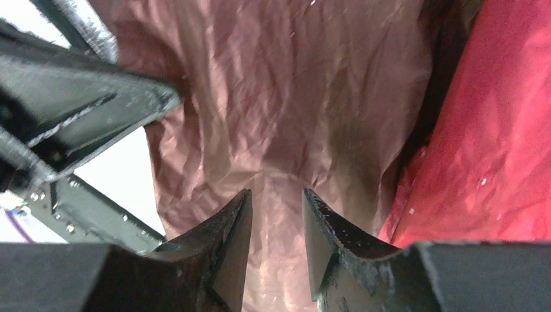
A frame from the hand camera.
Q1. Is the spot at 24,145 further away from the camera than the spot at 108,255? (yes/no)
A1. yes

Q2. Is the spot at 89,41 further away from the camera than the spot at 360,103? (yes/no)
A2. yes

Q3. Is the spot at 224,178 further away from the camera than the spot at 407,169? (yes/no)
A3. yes

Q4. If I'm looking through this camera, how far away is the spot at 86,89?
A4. about 14.6 cm

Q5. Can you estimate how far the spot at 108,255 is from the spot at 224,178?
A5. about 15.1 cm

